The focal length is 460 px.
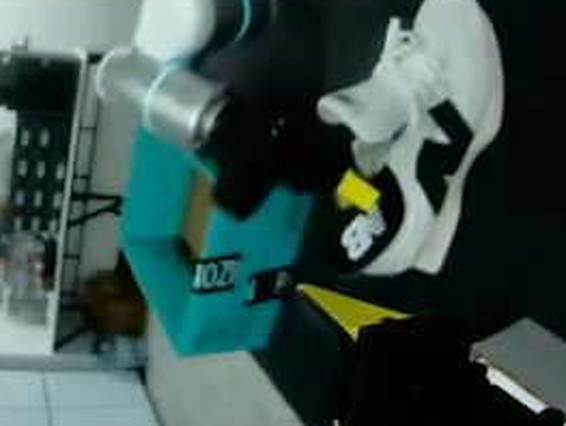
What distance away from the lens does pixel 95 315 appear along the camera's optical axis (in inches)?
134.75

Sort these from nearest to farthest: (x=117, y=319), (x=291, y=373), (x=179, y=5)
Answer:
(x=179, y=5)
(x=291, y=373)
(x=117, y=319)

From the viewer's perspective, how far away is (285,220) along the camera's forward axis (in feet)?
2.10

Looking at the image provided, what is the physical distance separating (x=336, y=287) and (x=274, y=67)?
1.218 feet

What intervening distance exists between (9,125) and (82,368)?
2034mm

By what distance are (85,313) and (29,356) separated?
0.69 metres

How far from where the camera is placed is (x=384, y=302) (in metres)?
0.54

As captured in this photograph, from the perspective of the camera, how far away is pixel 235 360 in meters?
2.32

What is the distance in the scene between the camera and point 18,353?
3.02 meters

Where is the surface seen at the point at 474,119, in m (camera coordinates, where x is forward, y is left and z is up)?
(0.402, -0.187, 0.077)

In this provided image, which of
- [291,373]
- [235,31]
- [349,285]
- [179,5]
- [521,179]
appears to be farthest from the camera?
[291,373]

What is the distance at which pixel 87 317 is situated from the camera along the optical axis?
360.8 cm

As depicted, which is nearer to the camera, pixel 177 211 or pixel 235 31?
pixel 235 31

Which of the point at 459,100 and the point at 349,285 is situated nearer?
the point at 459,100

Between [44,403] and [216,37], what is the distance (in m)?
3.25

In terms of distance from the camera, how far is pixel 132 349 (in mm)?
3300

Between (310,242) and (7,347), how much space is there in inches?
132.32

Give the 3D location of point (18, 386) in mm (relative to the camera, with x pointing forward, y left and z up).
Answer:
(2853, 1843, -1418)

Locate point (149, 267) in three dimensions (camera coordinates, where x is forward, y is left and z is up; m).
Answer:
(0.871, 0.258, -0.113)

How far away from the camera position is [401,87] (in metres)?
0.39

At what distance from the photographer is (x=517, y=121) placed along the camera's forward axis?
0.39 m

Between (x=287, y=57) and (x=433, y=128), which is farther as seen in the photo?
(x=287, y=57)

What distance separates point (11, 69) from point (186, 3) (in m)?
2.55
